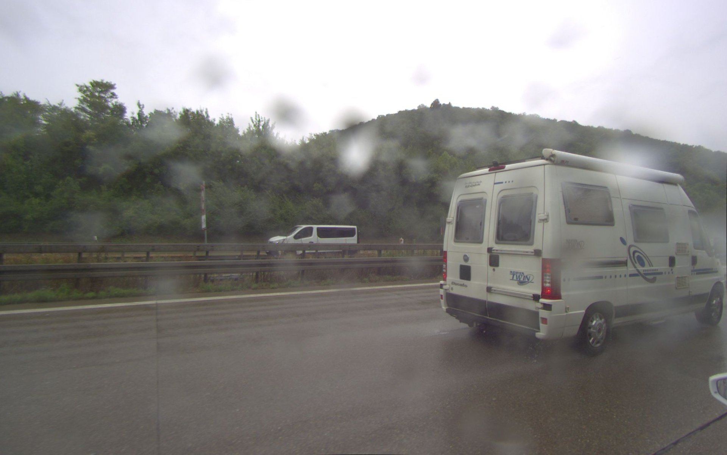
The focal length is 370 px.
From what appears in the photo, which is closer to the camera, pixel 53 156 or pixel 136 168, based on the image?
pixel 53 156

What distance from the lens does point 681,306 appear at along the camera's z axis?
580cm

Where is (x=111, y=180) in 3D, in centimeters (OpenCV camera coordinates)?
(-2110, -398, 3092)

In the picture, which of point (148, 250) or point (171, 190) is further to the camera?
point (171, 190)

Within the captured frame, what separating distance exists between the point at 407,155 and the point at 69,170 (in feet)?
107

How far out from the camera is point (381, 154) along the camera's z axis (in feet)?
144

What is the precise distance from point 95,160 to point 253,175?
12.9m

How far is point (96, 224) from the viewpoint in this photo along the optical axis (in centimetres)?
2765

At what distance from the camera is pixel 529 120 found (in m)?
3.93

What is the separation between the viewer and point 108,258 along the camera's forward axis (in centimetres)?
842

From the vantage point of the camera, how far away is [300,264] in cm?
1101

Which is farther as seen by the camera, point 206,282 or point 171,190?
point 171,190

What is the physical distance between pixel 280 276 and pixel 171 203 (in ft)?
85.6

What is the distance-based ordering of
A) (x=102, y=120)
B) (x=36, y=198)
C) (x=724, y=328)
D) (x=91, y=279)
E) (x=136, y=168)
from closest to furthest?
(x=724, y=328), (x=91, y=279), (x=36, y=198), (x=102, y=120), (x=136, y=168)

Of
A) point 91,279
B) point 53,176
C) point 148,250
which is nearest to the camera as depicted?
point 91,279

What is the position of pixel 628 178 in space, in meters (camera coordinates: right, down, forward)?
(3.73, -0.71, 5.31)

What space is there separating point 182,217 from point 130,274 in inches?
940

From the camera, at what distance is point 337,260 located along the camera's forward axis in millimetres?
11203

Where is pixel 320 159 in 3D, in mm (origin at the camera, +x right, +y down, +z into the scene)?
(-5013, -7500, 41199)

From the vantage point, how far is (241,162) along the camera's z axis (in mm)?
36616

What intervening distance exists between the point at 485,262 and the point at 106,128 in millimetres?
36529

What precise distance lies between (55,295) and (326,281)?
6089 mm

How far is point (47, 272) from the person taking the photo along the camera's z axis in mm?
8332
